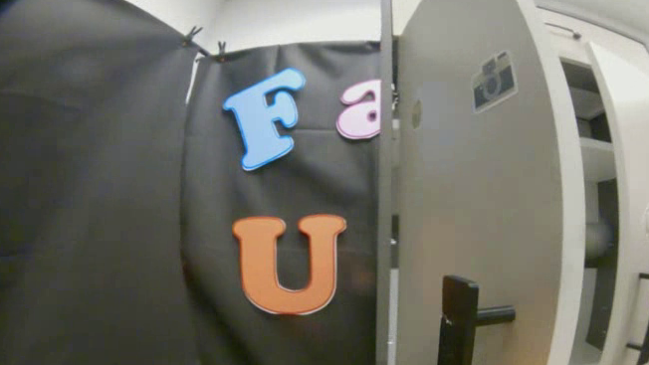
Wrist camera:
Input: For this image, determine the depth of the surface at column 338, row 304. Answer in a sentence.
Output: The surface at column 338, row 304 sits about 32.2 inches away.
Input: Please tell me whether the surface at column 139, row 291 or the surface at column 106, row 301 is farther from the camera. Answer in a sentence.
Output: The surface at column 139, row 291 is further away.
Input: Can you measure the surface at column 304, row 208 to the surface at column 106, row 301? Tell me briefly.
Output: Roughly 23.1 inches.
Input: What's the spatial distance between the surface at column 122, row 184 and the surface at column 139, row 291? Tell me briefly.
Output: Somewhere around 11.3 inches.
